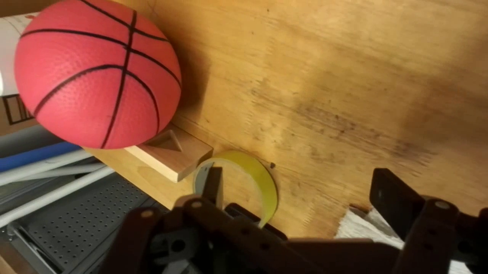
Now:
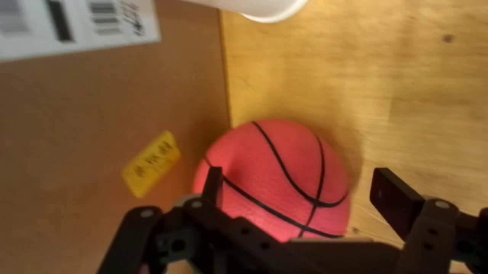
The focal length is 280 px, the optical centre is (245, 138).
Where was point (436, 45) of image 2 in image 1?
out of view
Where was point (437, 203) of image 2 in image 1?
on the gripper
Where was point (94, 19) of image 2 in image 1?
out of view
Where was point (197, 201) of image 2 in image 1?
on the gripper
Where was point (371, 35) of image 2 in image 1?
out of view
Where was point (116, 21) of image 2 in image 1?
out of view
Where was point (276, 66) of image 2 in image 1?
out of view
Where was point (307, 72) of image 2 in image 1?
out of view
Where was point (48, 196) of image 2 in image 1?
out of view
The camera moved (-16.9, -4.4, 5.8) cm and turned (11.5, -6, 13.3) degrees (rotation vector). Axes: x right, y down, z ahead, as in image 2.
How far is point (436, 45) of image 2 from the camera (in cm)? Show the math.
Match in image 1: out of view, so can't triangulate
Depth by eye ≈ 17.8 cm
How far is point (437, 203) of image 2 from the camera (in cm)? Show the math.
Match in image 1: it moves with the camera, so can't triangulate
Depth by eye ≈ 11.7 cm
